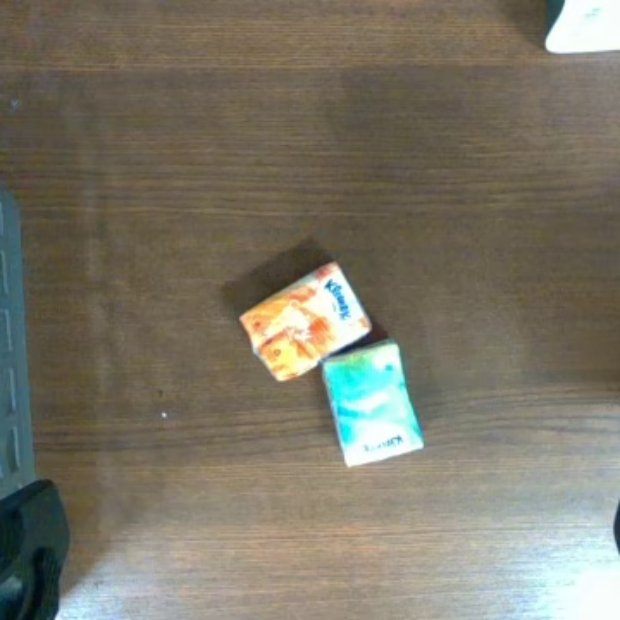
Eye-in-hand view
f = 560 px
[request] Straight-line distance, gripper fingertips to the orange pack? No need to be exact. Write numbers in words.
[reply] Twenty-eight centimetres
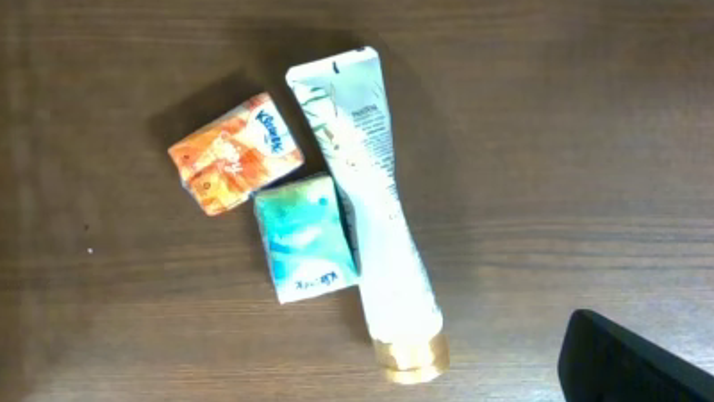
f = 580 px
[request] Straight-line distance, gripper fingertips to the orange pack? No need to be exact. Write numbers in words.
[reply] Twenty-eight centimetres
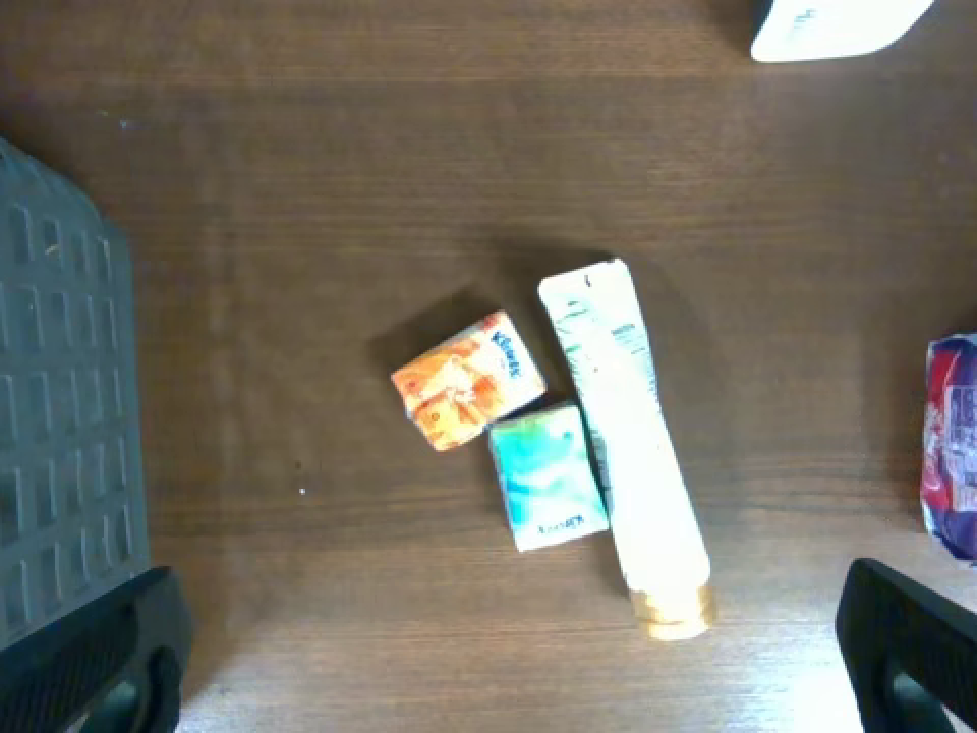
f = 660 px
[request] Straight-line distance, gripper fingertips to the orange pack? No need to be exact. Write numbers in words.
[reply] Twenty-eight centimetres
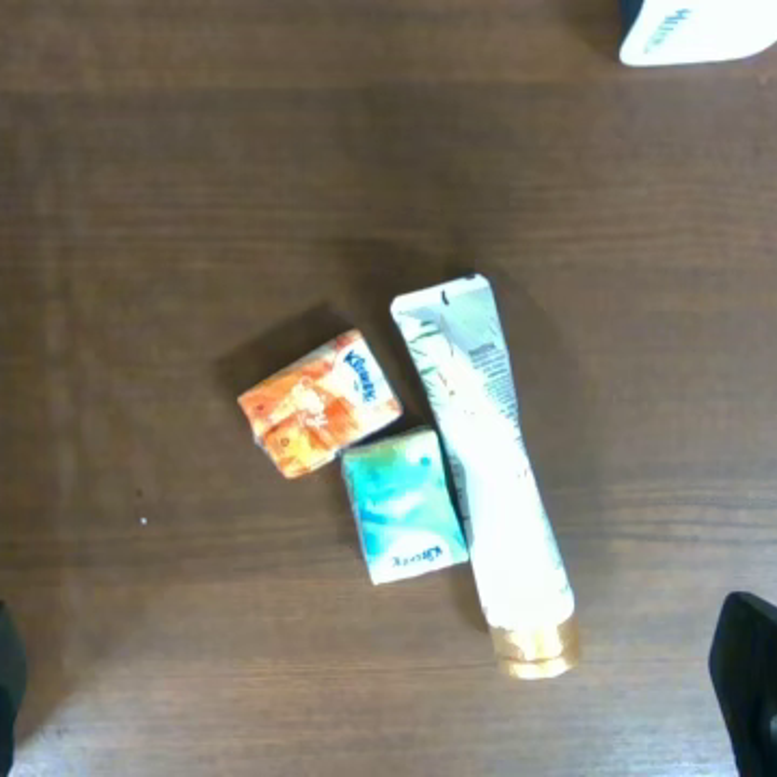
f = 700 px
[request] Straight-line distance, gripper fingertips to the orange pack? No need to be exact. Write numbers in words.
[reply] Twenty-eight centimetres
